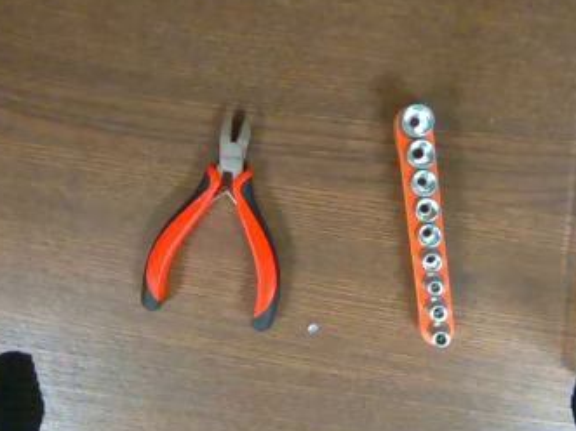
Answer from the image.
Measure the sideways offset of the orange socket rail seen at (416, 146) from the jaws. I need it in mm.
Estimate: 51 millimetres to the right.
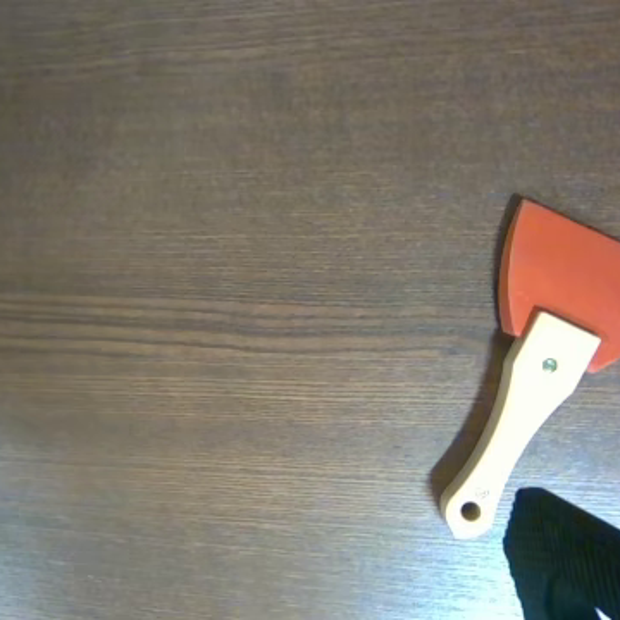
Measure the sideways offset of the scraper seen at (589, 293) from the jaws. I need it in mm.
Estimate: 189 millimetres to the right.
